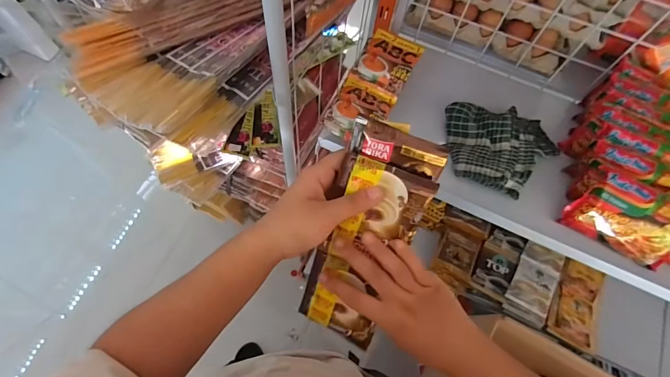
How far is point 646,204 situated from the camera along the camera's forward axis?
0.502 metres

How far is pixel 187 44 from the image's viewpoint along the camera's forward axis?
0.498 metres

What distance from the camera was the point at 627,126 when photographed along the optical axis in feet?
1.770

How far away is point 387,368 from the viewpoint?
0.896 m

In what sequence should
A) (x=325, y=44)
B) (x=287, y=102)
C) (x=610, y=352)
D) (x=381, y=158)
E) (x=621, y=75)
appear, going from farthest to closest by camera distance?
(x=610, y=352), (x=325, y=44), (x=621, y=75), (x=287, y=102), (x=381, y=158)

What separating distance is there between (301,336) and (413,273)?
1.032m

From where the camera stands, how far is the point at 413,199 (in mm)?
334

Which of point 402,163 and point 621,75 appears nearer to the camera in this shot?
point 402,163

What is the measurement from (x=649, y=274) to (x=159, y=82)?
2.352ft

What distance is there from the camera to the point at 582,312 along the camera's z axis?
85.9cm

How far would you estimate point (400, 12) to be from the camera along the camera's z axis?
27.06 inches

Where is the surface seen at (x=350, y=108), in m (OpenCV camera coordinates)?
(0.023, -0.119, 0.549)

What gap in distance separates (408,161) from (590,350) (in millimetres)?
793

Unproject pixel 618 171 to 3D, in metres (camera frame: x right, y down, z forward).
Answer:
(0.383, -0.023, 0.517)

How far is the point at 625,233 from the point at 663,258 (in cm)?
6.7

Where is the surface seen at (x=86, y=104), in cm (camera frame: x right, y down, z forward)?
(-31.6, -10.7, 45.4)

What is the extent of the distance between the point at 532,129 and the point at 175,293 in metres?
0.580

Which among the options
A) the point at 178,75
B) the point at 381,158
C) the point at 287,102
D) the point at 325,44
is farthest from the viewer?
the point at 325,44

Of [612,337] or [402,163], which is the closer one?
[402,163]

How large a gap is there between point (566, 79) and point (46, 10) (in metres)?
1.003

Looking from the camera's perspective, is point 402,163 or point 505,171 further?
point 505,171

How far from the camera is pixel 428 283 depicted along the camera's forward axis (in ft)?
1.171

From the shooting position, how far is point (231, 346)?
122.1 cm
